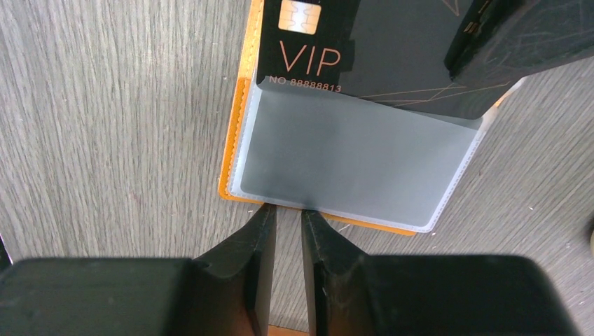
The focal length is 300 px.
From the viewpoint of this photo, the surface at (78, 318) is 3.0 cm away.
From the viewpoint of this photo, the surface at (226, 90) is 11.7 cm away.
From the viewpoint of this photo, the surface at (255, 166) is 12.0 cm away.
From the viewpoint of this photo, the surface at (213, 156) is 13.4 cm away.
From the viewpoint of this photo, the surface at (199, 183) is 14.3 cm away.
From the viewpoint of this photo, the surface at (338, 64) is 9.7 cm away.
